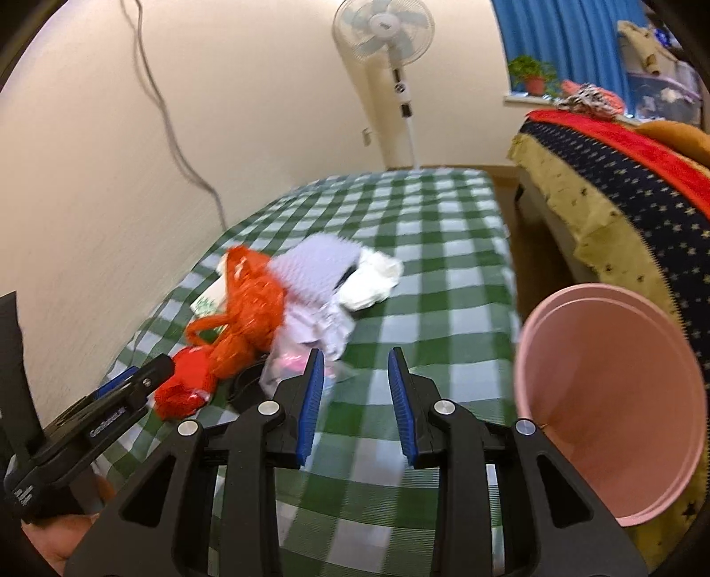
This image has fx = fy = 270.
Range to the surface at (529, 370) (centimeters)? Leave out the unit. 22.7
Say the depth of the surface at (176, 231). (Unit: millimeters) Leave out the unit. 378
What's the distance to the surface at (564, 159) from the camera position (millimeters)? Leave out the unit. 453
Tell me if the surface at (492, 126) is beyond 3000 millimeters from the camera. No
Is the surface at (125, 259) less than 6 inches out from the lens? No
